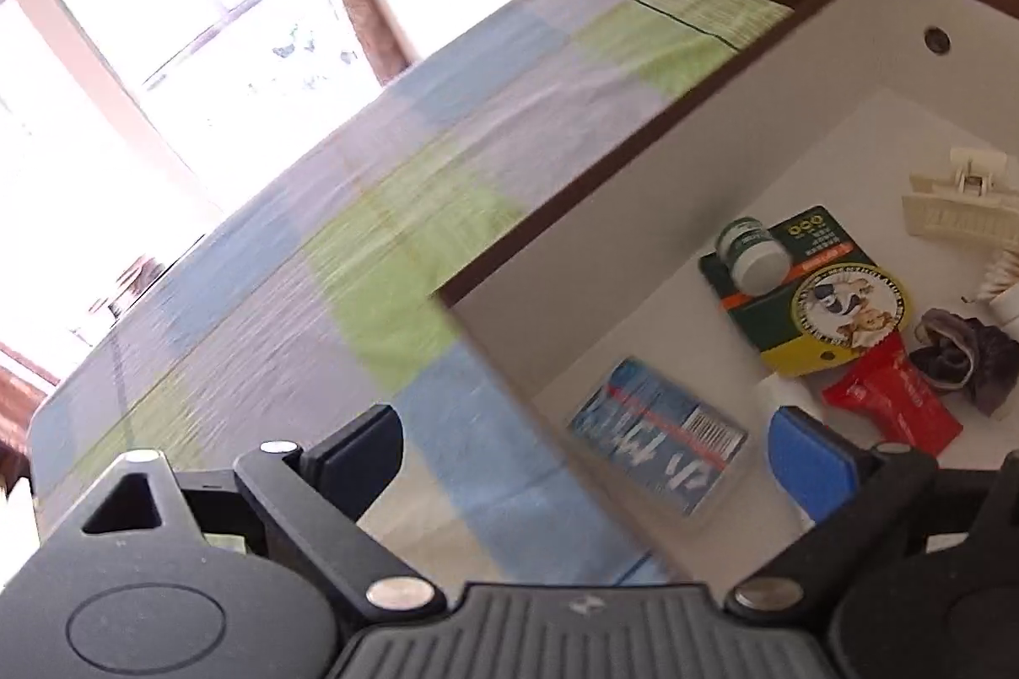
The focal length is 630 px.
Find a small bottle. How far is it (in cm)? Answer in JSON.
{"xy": [756, 258], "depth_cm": 32.7}
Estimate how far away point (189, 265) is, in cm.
49.8
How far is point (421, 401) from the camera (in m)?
0.367
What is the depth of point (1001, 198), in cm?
28.9
